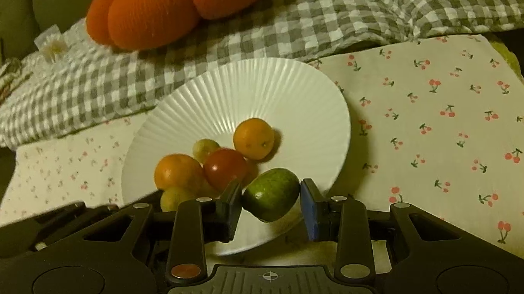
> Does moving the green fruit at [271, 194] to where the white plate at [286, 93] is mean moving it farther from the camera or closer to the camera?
farther
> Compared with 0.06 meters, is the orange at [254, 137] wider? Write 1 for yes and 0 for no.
0
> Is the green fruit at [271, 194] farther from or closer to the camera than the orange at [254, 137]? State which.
closer
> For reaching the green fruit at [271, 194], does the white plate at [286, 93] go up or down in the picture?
down
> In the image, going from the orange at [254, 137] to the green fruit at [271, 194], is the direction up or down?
down
